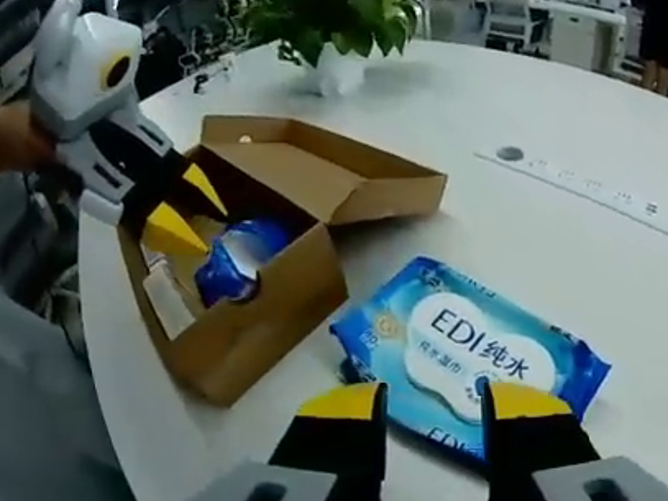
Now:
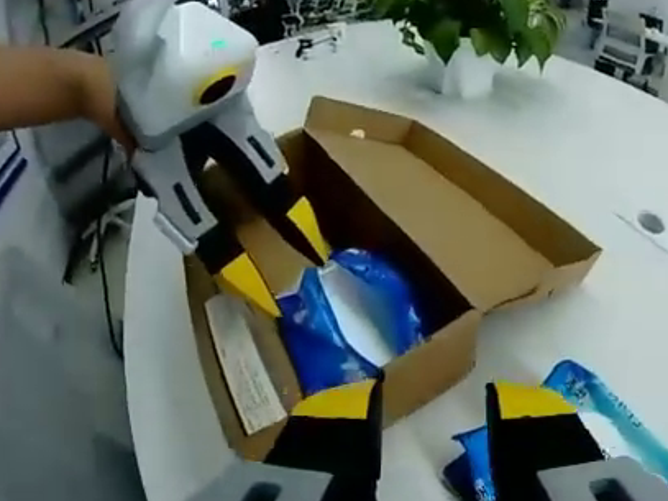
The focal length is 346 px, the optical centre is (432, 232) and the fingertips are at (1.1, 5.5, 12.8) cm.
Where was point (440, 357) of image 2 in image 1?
[303, 263]
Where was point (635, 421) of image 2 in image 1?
[489, 292]
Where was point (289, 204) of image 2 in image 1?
[183, 170]
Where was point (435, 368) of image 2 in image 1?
[304, 276]
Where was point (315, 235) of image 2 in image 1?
[209, 189]
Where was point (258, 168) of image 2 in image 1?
[152, 147]
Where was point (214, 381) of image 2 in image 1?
[150, 320]
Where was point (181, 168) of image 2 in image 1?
[96, 153]
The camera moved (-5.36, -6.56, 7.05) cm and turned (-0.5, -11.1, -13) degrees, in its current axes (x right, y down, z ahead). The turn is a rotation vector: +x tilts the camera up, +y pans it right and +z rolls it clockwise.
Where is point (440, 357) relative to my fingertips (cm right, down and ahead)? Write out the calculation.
Same point in image 1: (303, 263)
Lens distortion: small
Without the rotation = (303, 263) rotated by (0.5, 11.1, 13) degrees = (371, 238)
Disparity in y = 238 - 357 = -119 px
Pixels from centre = 238 - 232 = 6 px
Depth = (focal length × move down - pixels from centre × move ahead) / disparity = (346 × (-6.56) - 6 × 7.05) / (-119) = (-2269.76 - 42.3) / (-119) = -2312.06 / (-119) = 19.4 cm
Right of the camera ≈ 0.5 cm
Down from the camera ≈ 7.4 cm
Offset = (right, down, depth) - fingertips = (0.5, 7.4, 19.4) - (1.1, 5.5, 12.8) = (-0.6, 1.9, 6.6) cm
If I closed now, would that point be between the fingertips? no
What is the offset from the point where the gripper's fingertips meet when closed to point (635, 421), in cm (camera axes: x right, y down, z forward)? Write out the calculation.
Same point in image 1: (489, 292)
Lens distortion: too large to triangulate
Depth ≈ 17.2 cm
Right of the camera ≈ 13.3 cm
Down from the camera ≈ 12.4 cm
Offset = (right, down, depth) - fingertips = (13.3, 12.4, 17.2) - (1.1, 5.5, 12.8) = (12.2, 6.9, 4.4) cm
If I closed now, would that point be between the fingertips? no
